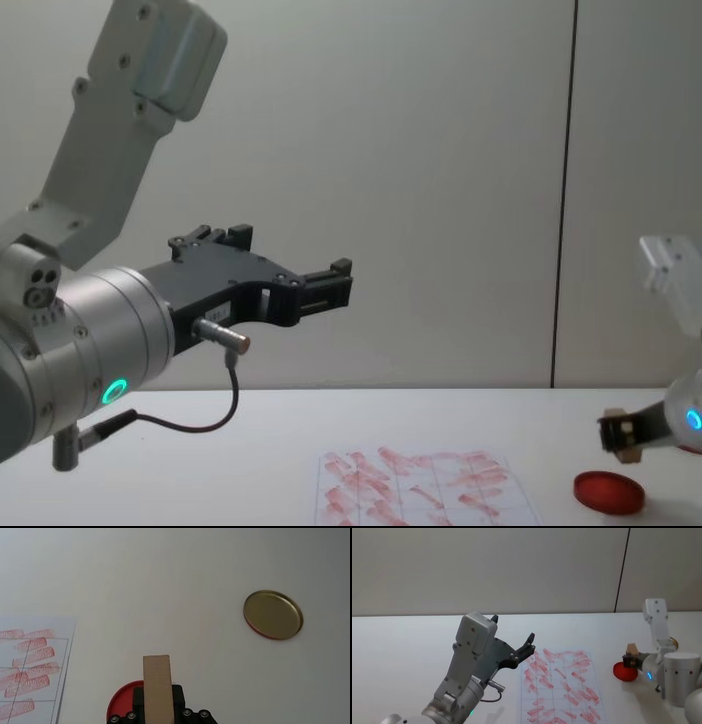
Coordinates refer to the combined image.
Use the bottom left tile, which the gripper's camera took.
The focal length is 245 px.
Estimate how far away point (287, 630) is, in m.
0.267
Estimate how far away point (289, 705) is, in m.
0.229
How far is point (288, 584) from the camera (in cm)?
30.2
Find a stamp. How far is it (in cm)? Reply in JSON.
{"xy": [158, 690], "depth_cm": 15.4}
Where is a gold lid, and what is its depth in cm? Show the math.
Location: (273, 614)
Edges: (244, 601), (301, 629)
Size in pixels = sqrt((301 - 244)^2 + (629 - 601)^2) = 64 px
True size ≈ 6.7 cm
Distance from the camera = focal length * true size / size in pixels = 245 * 6.7 / 64 = 25.6 cm
